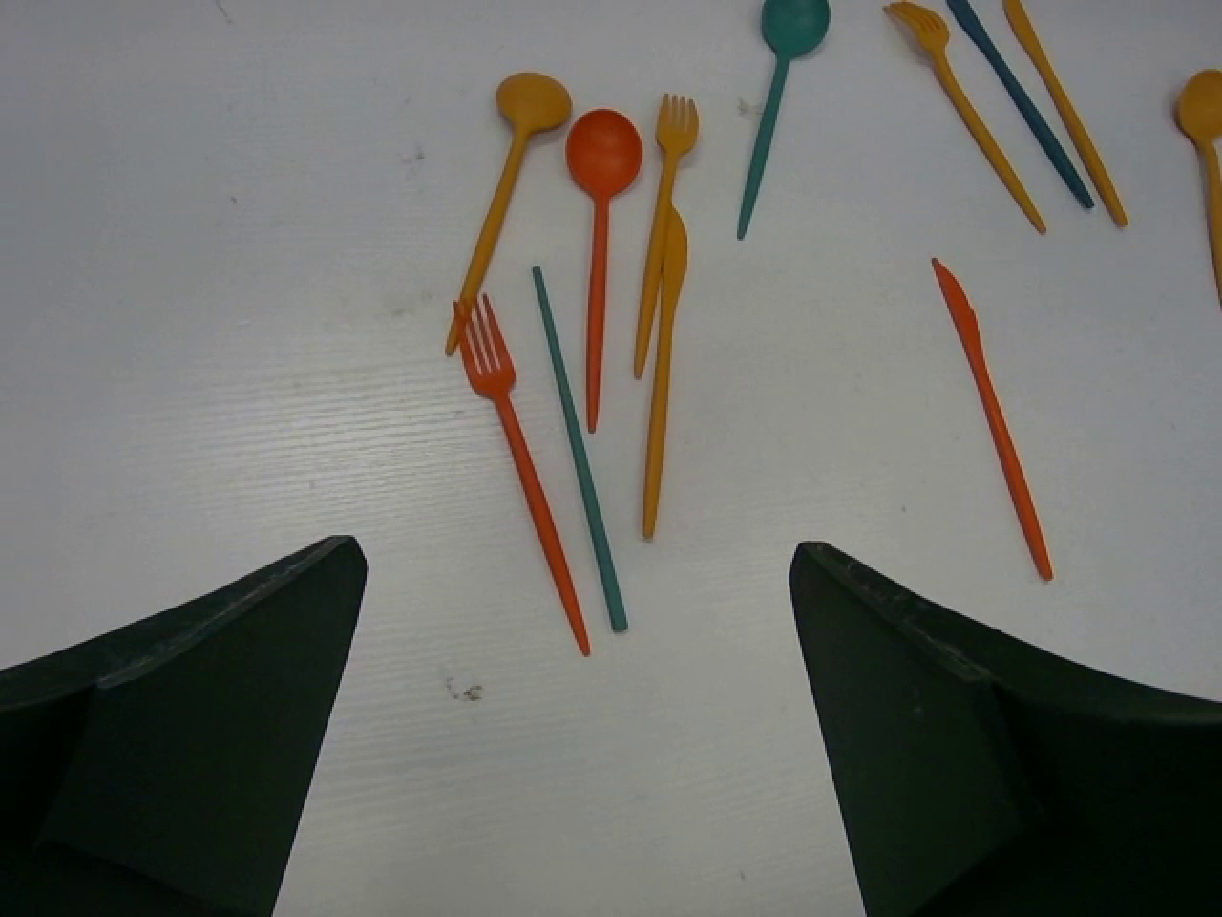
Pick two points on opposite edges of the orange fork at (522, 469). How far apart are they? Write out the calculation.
Actual size ≈ 17.9 cm
Edge pixels: (467, 302), (584, 654)
Size in the image = sqrt((584 - 467)^2 + (654 - 302)^2) = 371 px
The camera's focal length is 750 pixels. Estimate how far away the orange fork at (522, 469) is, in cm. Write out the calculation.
Distance from the camera = focal length * actual size / size in the image = 750 * 17.9 / 371 = 36.2 cm
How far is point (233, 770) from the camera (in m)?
0.100
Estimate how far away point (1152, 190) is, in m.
0.464
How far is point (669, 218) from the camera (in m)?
0.399
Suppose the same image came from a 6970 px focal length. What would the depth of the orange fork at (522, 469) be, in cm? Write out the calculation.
Distance from the camera = focal length * actual size / size in the image = 6970 * 17.9 / 371 = 336.3 cm
